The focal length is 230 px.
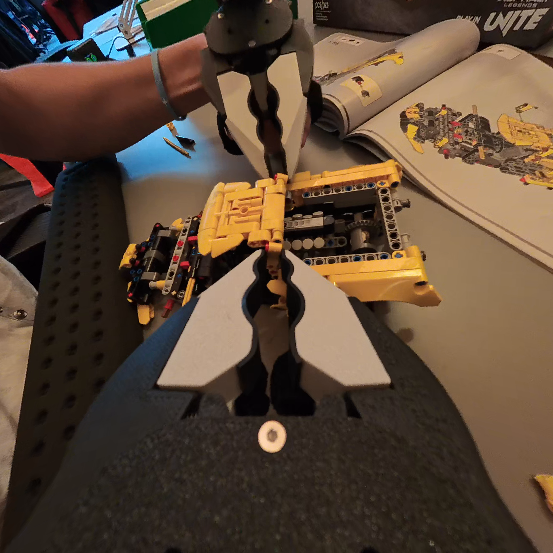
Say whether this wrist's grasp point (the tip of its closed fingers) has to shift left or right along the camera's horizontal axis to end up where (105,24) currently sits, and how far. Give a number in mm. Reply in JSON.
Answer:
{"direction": "left", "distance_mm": 766}

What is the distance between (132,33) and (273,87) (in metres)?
1.031

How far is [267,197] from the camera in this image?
161mm

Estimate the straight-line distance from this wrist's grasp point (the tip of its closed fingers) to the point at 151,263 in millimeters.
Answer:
130

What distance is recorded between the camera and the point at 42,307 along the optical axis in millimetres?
228

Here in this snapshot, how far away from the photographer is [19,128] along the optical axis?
27.9 centimetres

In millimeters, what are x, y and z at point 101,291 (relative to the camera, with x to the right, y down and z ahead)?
(-166, 15, 221)

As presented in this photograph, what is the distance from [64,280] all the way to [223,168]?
0.721 feet

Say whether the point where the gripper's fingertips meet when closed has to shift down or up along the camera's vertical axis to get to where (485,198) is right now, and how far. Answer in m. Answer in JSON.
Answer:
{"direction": "up", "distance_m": 0.050}

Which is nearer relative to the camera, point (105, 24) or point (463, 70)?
point (463, 70)

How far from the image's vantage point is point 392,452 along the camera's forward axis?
0.047 m

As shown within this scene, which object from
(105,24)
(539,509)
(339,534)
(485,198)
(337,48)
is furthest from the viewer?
(105,24)

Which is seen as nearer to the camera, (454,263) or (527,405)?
(527,405)

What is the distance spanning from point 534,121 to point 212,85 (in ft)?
0.960

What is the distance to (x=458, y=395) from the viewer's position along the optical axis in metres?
0.138

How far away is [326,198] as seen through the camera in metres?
0.180

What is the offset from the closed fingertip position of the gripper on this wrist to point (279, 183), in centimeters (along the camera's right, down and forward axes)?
(0.3, -5.1, 1.3)

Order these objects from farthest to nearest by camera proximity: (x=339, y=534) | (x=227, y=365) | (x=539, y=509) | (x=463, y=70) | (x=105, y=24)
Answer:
1. (x=105, y=24)
2. (x=463, y=70)
3. (x=539, y=509)
4. (x=227, y=365)
5. (x=339, y=534)

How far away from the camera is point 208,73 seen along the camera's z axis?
0.622 feet

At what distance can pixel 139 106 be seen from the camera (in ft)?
0.930

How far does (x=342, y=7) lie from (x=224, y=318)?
59.1cm

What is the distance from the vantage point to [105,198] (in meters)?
0.305

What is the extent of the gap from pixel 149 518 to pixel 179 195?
318 millimetres

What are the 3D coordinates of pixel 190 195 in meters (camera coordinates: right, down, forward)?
(-0.109, -0.103, 0.295)

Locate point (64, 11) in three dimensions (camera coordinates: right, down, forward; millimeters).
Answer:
(-1766, -2208, 1934)

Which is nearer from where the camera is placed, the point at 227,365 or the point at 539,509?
the point at 227,365

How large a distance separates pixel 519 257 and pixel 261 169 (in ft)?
0.654
